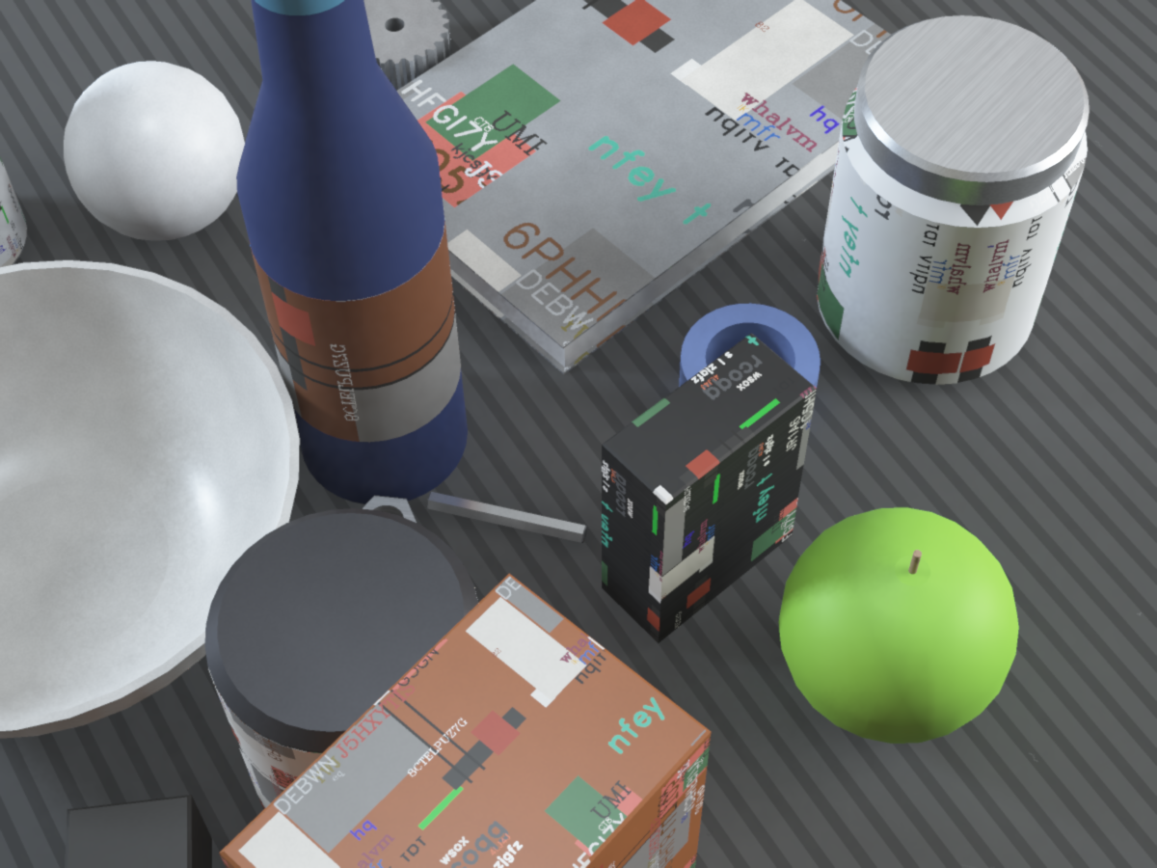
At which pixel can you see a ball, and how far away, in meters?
[153,150], 0.653 meters

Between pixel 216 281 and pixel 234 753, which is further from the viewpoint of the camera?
pixel 216 281

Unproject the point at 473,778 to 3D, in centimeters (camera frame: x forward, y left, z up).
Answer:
(39.9, 2.3, -7.6)

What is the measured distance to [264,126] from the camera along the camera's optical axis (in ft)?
1.666

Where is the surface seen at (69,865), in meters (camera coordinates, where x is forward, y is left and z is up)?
(0.526, 0.147, -0.125)

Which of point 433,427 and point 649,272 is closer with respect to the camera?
point 433,427

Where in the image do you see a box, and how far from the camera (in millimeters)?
[703,485], 542 millimeters

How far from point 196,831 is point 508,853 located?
18.2cm

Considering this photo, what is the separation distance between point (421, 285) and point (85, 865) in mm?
196

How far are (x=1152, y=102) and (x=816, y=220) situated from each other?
15.4cm

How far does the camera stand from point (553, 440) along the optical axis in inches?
25.62

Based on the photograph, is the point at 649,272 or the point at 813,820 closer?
the point at 813,820

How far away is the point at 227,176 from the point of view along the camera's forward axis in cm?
67.4

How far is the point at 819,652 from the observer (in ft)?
1.793

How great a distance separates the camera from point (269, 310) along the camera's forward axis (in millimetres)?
567

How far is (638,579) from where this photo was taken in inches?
22.97

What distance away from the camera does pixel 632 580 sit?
1.929ft

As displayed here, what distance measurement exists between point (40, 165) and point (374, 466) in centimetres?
21.9

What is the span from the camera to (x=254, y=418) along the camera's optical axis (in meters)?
0.613
